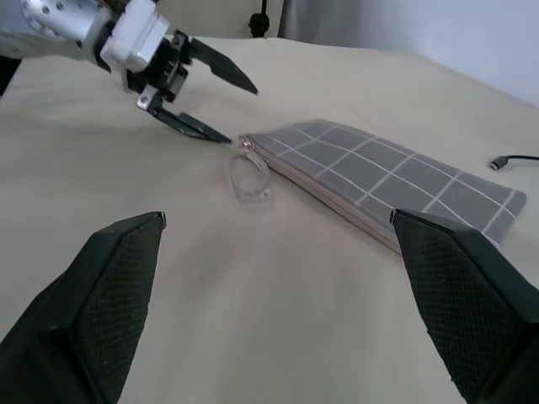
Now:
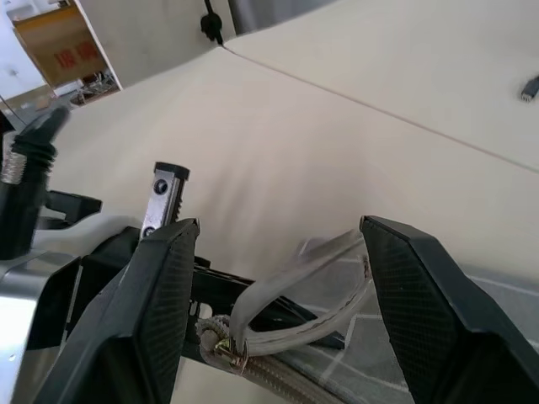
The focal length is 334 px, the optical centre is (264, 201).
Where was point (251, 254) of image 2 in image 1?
[227, 191]
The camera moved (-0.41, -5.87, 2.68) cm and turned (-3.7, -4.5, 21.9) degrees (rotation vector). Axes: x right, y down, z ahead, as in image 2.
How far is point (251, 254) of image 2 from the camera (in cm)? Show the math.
Same point in image 1: (227, 191)
Lens distortion: small
Corrected for the turn = (227, 191) rotated by (3.7, 4.5, -21.9) degrees = (248, 180)
Disparity in y = 180 - 254 = -74 px
Pixels from centre = 180 - 201 = -21 px
Depth = (focal length * move down - pixels from centre * move ahead) / disparity = (334 * (-5.87) - (-21) * 2.68) / (-74) = (-1960.58 - (-56.28)) / (-74) = -1904.3 / (-74) = 25.7 cm
